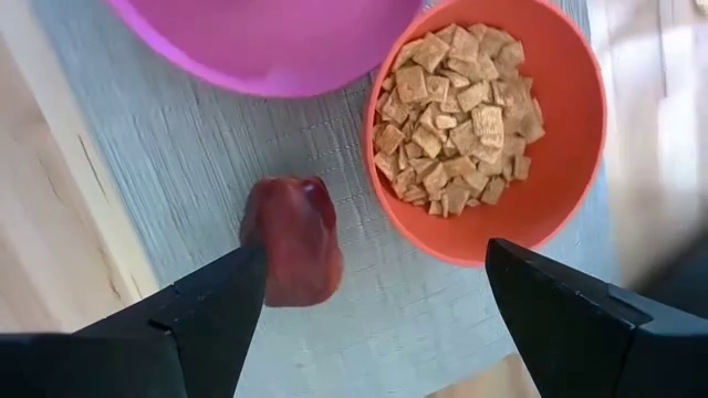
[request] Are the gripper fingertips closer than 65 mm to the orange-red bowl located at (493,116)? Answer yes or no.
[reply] no
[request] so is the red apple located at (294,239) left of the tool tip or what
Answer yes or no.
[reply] yes
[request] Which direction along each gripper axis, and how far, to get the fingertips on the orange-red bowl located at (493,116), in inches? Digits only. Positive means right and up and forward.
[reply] [3.0, 1.0, 5.2]
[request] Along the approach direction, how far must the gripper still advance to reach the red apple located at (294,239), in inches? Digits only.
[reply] 3.1
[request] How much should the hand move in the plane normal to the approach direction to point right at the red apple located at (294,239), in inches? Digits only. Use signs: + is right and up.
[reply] [-1.7, -1.3]
